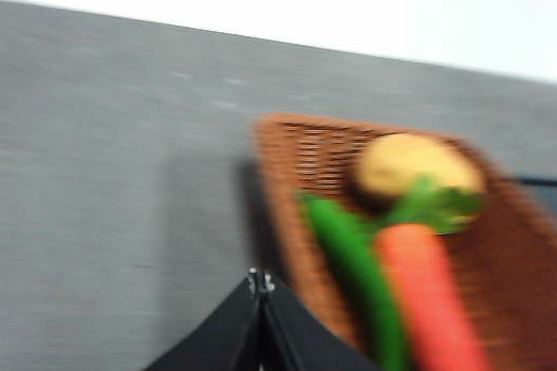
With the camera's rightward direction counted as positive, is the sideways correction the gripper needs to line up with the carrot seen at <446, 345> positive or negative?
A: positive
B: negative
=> A
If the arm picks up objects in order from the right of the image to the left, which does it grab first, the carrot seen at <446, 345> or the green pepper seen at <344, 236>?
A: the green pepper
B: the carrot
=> B
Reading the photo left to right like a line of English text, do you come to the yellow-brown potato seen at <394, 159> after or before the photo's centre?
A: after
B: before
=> A
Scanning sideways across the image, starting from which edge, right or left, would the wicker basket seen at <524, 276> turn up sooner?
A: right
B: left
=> A
